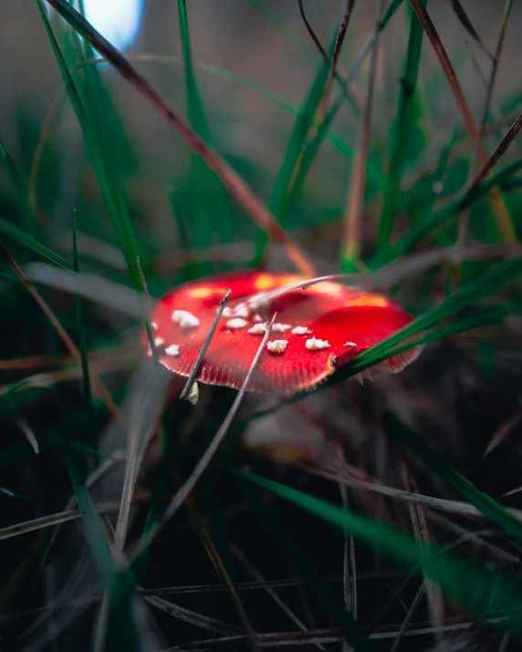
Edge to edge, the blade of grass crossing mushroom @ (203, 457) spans 0.3 centimeters.
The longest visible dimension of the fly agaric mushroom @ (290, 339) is 8.8 centimeters.
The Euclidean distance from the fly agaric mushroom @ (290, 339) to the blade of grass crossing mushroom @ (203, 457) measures 4.4 centimeters.
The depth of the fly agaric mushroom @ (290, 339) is 13.7 centimeters.
